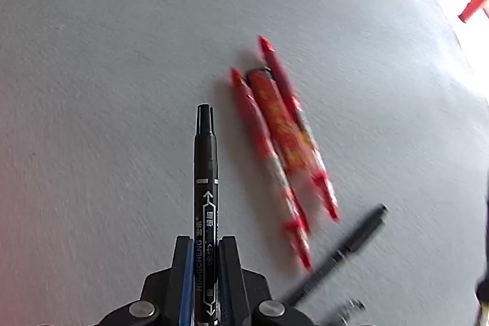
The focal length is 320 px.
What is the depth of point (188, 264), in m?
0.099
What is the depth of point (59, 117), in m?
0.244
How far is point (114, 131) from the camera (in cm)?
24.9
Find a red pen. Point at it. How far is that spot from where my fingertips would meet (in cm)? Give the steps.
Where the fingertips would meet: pixel (202, 252), depth ≈ 13.1 cm
Red pen: pixel (256, 127), depth ≈ 26.3 cm
Ahead = object depth - fingertip depth = 26.3 - 13.1 = 13.2 cm
Right of the fingertips ≈ 4.4 cm
Down from the fingertips ≈ -6.9 cm
Total distance = sqrt(ahead^2 + right^2 + down^2) = sqrt(13.2^2 + 4.4^2 + (-6.9)^2) = 15.5 cm
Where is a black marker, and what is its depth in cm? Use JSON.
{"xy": [204, 141], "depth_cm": 13.1}
